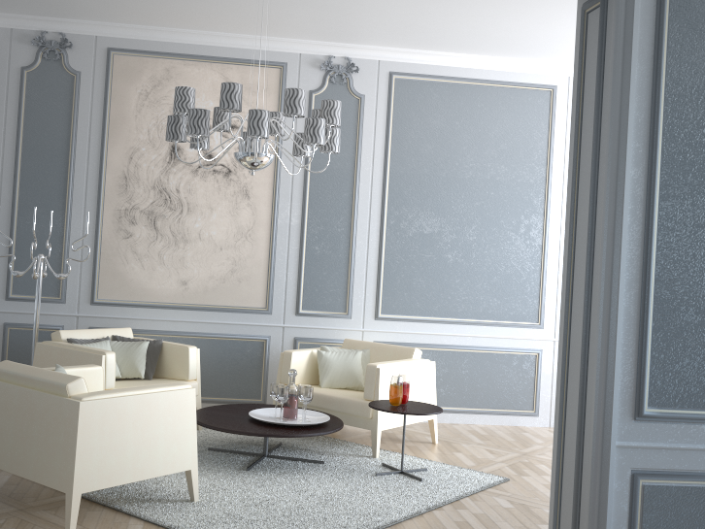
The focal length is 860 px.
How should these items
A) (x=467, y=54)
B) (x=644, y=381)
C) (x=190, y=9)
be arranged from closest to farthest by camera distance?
(x=644, y=381)
(x=190, y=9)
(x=467, y=54)

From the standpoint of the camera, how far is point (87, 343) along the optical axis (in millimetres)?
5411

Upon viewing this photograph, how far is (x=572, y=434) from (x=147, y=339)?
3.51 m

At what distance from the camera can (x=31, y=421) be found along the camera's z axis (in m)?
3.68

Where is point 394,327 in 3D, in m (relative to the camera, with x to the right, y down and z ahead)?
(0.31, 0.47, 6.42)

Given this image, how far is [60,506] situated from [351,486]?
146cm

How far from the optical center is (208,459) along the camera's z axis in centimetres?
485

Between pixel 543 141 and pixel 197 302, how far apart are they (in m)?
2.86

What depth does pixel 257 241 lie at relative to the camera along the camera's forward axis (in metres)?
6.24

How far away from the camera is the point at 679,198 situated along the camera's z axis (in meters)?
2.83

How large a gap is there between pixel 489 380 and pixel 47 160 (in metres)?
3.61

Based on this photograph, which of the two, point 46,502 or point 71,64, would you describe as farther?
point 71,64

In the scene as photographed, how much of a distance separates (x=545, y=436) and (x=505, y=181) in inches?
74.2

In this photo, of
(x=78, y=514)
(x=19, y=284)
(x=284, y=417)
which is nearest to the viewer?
(x=78, y=514)

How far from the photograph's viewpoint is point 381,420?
522 cm

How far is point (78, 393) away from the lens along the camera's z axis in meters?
3.61

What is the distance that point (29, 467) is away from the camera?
366 cm

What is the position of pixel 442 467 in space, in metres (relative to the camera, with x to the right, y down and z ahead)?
(0.52, 1.17, 5.07)

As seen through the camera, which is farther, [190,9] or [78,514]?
[190,9]

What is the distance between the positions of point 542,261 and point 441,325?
91cm

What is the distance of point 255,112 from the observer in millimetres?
4376

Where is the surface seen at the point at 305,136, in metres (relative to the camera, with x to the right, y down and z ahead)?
(-0.25, -0.69, 4.58)

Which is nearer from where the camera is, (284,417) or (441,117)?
(284,417)
